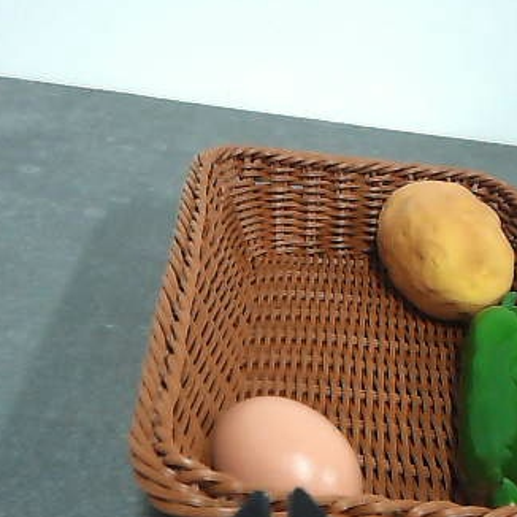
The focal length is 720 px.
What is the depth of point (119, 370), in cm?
33.5
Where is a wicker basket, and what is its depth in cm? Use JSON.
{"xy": [279, 305], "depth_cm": 38.4}
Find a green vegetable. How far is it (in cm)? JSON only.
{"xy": [495, 402], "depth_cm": 29.2}
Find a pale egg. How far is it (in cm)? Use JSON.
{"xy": [276, 444], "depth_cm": 23.7}
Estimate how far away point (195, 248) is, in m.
0.32
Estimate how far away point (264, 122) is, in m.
0.68
